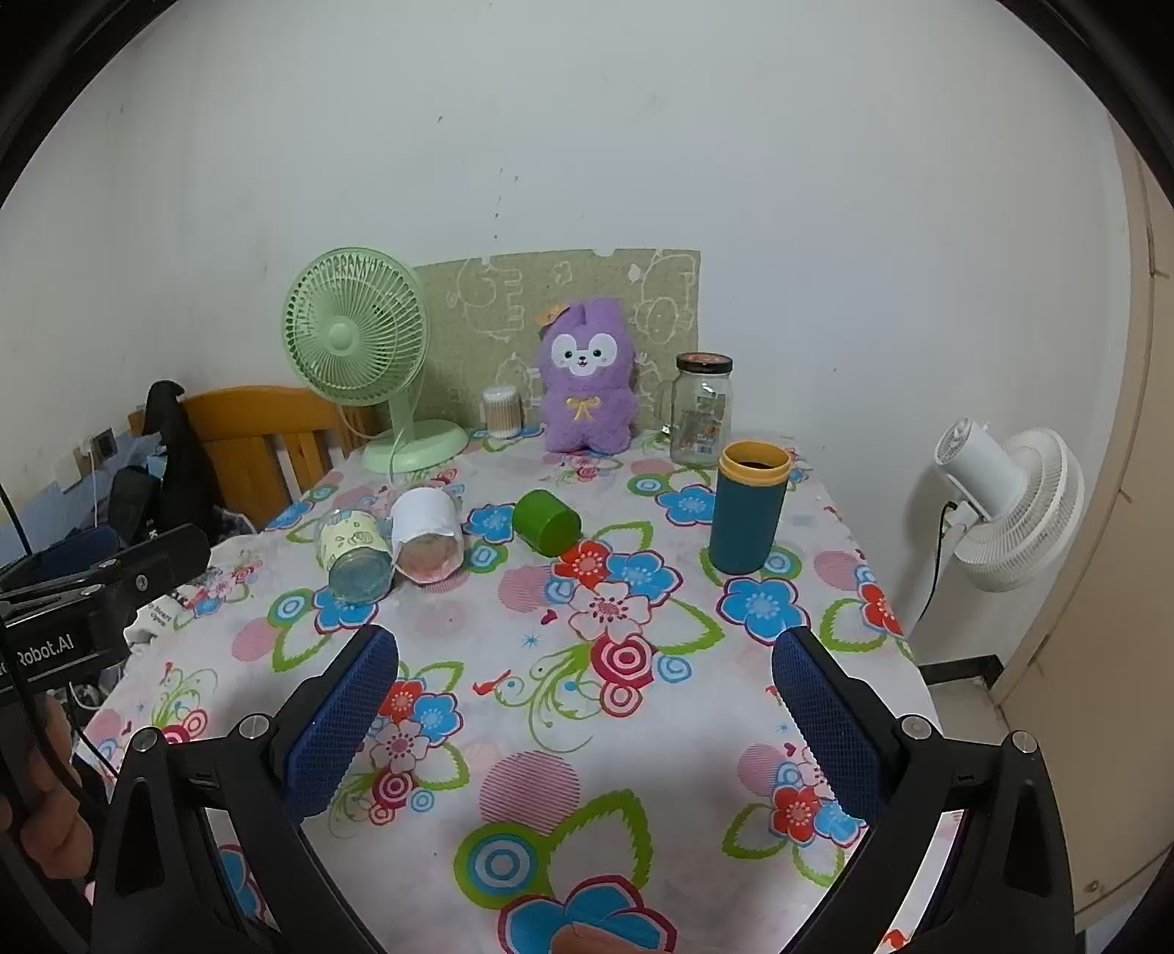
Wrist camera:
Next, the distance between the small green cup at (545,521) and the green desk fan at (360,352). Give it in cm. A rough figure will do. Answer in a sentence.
Measured point to point, the small green cup at (545,521) and the green desk fan at (360,352) are 33cm apart.
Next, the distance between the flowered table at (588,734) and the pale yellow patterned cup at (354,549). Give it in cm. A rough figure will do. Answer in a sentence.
Measured point to point, the flowered table at (588,734) and the pale yellow patterned cup at (354,549) are 24cm apart.
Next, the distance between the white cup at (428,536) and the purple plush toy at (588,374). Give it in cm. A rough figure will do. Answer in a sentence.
Measured point to point, the white cup at (428,536) and the purple plush toy at (588,374) are 33cm apart.
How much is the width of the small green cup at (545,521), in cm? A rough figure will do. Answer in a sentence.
The breadth of the small green cup at (545,521) is about 7cm.
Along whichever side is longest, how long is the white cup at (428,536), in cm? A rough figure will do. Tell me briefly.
End to end, the white cup at (428,536) spans about 9cm.
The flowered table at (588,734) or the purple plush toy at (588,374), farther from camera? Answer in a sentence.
Checking the flowered table at (588,734) against the purple plush toy at (588,374), the farther from the camera turns out to be the purple plush toy.
